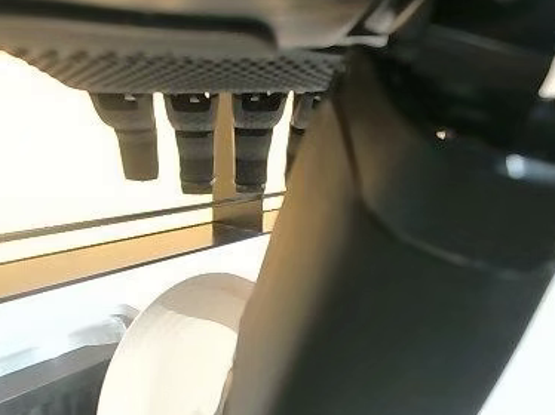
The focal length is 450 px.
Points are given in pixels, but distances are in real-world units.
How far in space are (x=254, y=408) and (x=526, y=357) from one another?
402 mm

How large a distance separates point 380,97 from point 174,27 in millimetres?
28

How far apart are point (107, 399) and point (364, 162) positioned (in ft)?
1.248

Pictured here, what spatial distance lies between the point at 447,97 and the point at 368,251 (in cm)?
2.1

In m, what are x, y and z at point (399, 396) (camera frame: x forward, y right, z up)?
(0.062, 0.016, -0.026)

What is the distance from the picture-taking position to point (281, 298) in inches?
2.67

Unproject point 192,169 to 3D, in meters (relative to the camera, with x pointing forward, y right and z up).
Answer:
(0.173, -0.034, 0.014)

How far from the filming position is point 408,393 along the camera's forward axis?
62 mm

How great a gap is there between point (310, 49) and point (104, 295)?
0.488 metres

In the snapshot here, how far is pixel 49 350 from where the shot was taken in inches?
15.45

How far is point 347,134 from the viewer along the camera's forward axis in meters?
0.058

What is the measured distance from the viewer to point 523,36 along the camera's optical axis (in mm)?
54

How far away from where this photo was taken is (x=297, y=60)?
7.1cm

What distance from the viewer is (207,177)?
0.179m

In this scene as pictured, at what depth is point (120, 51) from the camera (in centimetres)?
6.5

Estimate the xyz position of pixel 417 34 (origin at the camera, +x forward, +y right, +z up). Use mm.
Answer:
(55, 16, 20)

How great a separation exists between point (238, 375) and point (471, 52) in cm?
6.2

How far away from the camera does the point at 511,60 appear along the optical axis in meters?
0.054
